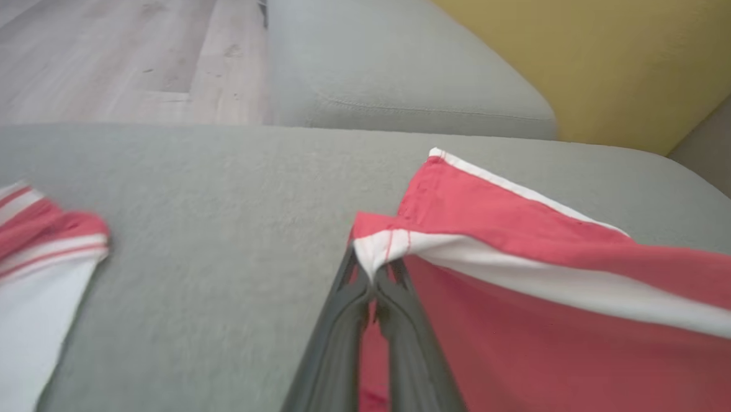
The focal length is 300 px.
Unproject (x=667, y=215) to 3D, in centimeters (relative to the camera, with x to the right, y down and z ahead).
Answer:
(37.5, 1.2, 35.3)

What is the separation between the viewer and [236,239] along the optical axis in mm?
215

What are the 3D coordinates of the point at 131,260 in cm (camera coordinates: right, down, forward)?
(-15.0, 3.5, 19.1)

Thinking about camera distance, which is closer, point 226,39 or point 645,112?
point 645,112

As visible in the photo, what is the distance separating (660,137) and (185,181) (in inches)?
33.44

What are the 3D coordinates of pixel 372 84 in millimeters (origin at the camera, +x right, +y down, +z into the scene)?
(12, -201, 512)

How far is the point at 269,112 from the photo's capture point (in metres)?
1.027

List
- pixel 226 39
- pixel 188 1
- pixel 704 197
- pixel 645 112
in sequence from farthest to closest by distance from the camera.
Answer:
pixel 188 1 → pixel 226 39 → pixel 645 112 → pixel 704 197

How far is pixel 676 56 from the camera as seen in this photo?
0.506 metres

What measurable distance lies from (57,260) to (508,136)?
25.41 inches

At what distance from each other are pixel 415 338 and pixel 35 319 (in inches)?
8.34

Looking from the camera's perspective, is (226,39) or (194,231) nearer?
(194,231)

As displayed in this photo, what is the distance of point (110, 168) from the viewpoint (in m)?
0.249

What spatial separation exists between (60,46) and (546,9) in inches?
62.00

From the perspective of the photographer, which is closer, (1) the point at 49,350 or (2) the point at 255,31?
(1) the point at 49,350

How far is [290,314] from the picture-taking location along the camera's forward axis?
183 mm

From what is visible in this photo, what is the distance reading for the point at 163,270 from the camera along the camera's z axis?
19.0cm

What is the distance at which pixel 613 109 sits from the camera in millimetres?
595

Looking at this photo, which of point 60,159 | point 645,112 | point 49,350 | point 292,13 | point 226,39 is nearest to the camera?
point 49,350

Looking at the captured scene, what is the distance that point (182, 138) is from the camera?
0.295 m

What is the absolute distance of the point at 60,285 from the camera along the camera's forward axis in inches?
6.58

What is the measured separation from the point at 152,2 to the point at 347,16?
1.431 meters

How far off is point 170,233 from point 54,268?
6.3cm
